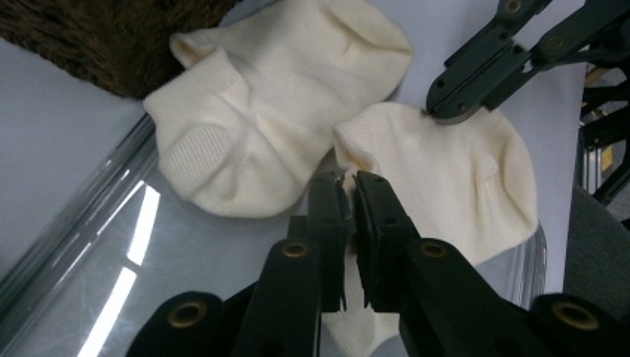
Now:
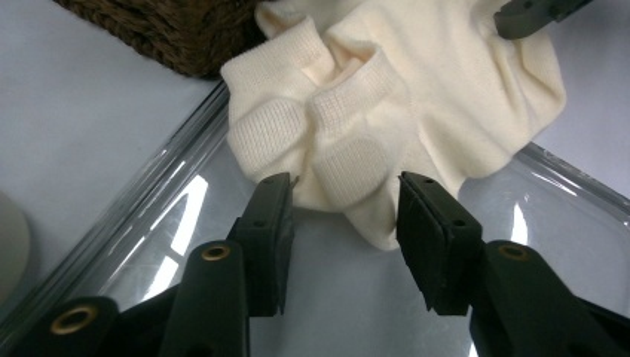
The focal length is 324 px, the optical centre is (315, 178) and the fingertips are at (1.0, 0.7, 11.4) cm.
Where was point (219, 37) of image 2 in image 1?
[150, 62]
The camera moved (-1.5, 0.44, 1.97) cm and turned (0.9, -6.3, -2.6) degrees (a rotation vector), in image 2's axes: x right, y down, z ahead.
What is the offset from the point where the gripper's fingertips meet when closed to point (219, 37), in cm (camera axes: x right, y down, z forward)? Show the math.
In image 1: (150, 62)
Lens distortion: small
Without the rotation = (150, 62) rotated by (-0.9, 6.3, 2.6) degrees = (198, 67)
Shift in y = 67 - 37 = 30 px
Pixels from centre = 67 - 178 = -111 px
Depth = (focal length * move down - pixels from centre * move ahead) / shift = (324 * 0.44 - (-111) * 1.97) / 30 = (142.56 - (-218.67)) / 30 = 361.23 / 30 = 12.0 cm
Right of the camera = (x - centre x) * depth / focal length = (219 - 315) * 12.0 / 324 = -3.6 cm
Down from the camera = (y - centre y) * depth / focal length = (37 - 178) * 12.0 / 324 = -5.2 cm
Offset = (right, down, depth) - fingertips = (-3.6, -5.2, 12.0) - (1.0, 0.7, 11.4) = (-4.6, -5.9, 0.6) cm
If I closed now, would that point be between the fingertips? no
